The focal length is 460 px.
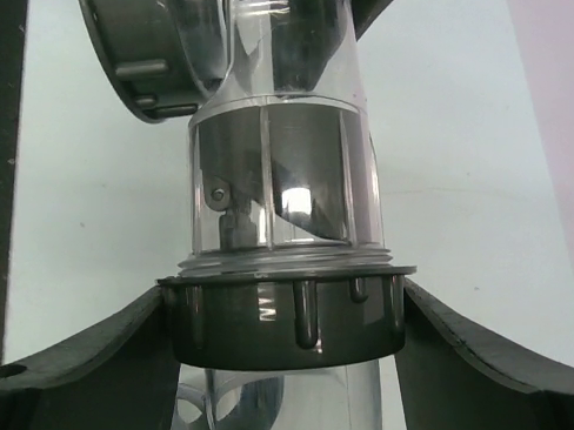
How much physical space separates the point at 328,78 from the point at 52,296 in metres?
0.269

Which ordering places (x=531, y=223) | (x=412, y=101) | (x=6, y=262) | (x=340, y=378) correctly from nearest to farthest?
(x=340, y=378) → (x=6, y=262) → (x=412, y=101) → (x=531, y=223)

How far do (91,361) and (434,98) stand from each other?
586mm

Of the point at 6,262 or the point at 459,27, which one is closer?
the point at 6,262

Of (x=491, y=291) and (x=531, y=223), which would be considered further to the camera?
(x=531, y=223)

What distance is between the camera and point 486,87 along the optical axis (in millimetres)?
670

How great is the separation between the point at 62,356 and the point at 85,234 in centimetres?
26.9

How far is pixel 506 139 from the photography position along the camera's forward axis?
0.657 m

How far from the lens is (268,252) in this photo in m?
0.109

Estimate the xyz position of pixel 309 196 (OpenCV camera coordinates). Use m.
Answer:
(0.005, -0.005, 0.114)

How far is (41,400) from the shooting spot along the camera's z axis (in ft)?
0.202

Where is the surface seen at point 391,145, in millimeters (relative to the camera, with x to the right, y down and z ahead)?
(116, -79, 526)

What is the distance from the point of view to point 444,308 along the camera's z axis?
0.114 m

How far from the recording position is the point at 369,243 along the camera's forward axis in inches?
4.67

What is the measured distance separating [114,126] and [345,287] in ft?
1.022

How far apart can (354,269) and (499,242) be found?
0.532 meters

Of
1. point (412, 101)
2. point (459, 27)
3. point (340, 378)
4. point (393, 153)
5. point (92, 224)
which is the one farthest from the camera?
point (459, 27)

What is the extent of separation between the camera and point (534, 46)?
0.741 metres

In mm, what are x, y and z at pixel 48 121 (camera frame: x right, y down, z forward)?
(-175, -69, 343)

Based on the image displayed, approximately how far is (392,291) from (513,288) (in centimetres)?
52.1

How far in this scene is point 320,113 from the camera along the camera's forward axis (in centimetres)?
12.0

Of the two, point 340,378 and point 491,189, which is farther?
point 491,189

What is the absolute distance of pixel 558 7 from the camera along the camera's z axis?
71.4 centimetres
